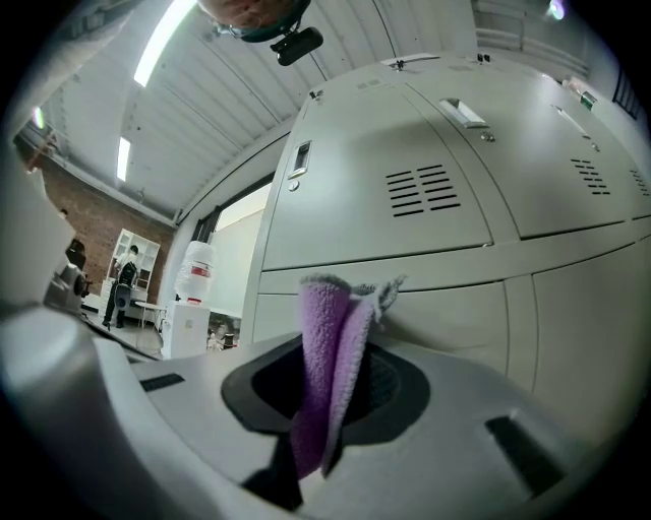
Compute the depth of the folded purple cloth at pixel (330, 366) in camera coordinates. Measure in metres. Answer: Depth: 0.071 m.
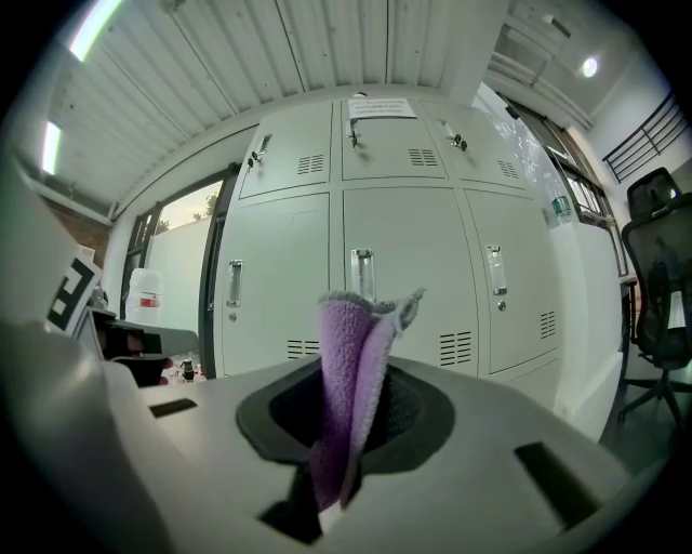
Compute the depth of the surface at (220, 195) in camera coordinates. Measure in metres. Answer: Depth: 1.452 m.
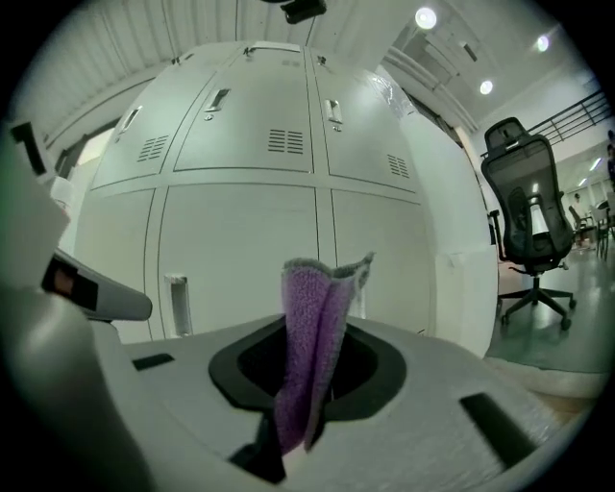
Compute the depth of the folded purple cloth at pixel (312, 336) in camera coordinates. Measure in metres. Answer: Depth: 0.071 m.
